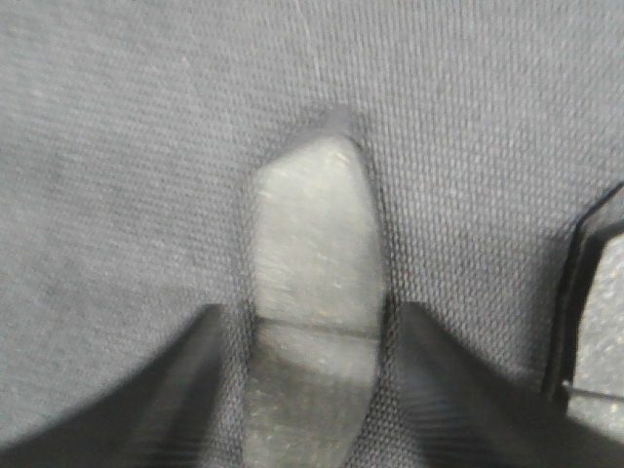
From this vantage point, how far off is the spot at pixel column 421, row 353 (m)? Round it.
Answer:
Close to 0.10 m.
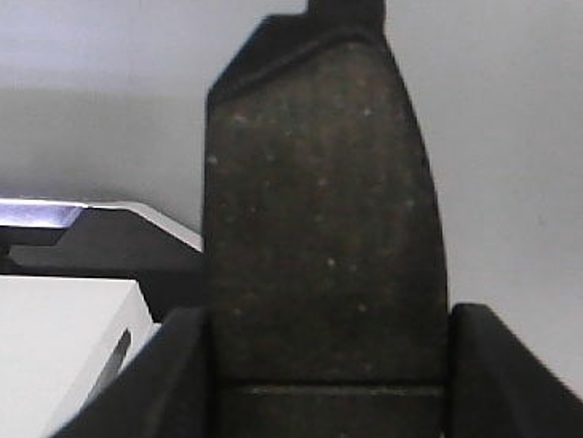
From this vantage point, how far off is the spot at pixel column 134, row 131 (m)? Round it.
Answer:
Close to 1.04 m.
